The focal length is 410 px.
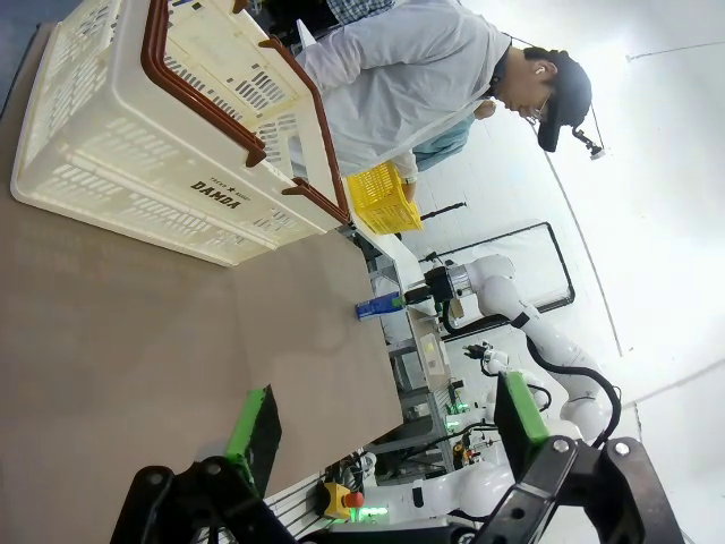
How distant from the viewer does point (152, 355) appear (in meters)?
0.412

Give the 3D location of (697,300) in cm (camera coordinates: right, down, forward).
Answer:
(349.4, 23.5, 328.1)

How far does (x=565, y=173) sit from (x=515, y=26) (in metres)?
2.059

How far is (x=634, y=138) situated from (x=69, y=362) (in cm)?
494.2

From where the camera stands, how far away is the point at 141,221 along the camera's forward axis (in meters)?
0.399

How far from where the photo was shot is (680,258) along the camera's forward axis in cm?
341.1

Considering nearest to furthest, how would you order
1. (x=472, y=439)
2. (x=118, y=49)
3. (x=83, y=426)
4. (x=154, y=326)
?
(x=118, y=49), (x=83, y=426), (x=154, y=326), (x=472, y=439)

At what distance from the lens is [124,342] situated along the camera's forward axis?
0.377 metres

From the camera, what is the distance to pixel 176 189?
36.3 centimetres

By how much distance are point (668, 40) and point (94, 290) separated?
5.850 m

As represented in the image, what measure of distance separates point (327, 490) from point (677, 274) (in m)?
4.242

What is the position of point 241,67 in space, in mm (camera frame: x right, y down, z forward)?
(-175, -304, 522)

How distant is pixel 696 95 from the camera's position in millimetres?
3318

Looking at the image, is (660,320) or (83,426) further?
(660,320)

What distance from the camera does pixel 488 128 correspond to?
434.5 cm

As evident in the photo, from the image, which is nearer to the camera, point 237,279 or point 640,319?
point 237,279

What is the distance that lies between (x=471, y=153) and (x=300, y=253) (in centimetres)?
400.2

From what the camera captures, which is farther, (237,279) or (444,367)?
(444,367)

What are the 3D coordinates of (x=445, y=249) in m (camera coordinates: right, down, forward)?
(0.902, -0.312, 4.432)

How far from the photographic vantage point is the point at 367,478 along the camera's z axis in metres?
1.136

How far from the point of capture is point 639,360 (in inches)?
137.14

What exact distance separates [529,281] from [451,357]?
3.765 ft

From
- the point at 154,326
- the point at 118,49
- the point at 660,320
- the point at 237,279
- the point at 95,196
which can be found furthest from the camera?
the point at 660,320
